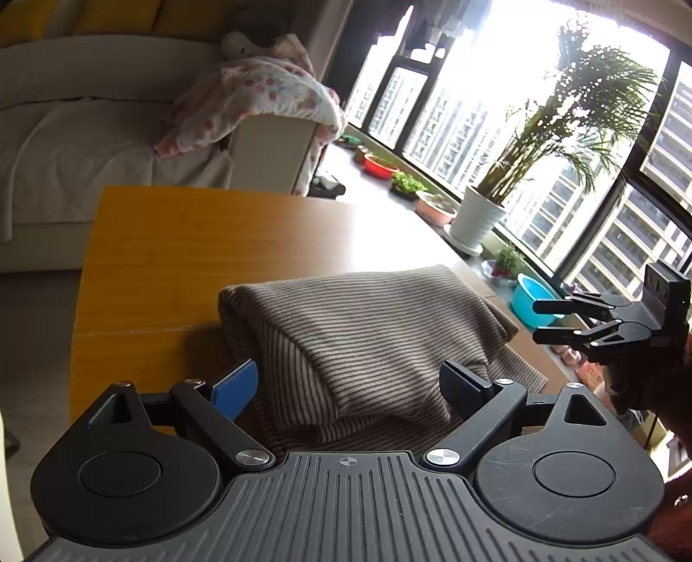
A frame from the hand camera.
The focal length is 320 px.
| camera proximity the table located at <182, 242> vs the floral blanket located at <260, 100> | The table. |
| point <351, 26> or point <419, 493> farther away | Point <351, 26>. |
| d_depth(point <495, 111>, point <511, 187>) | 0.338 m. |
| point <484, 91> or point <607, 284> in front | Point <607, 284>. |
| depth reading for point <376, 432> | 0.208 m. |
| spatial distance point <419, 493> to the floral blanket located at <260, 100> | 0.815 m. |
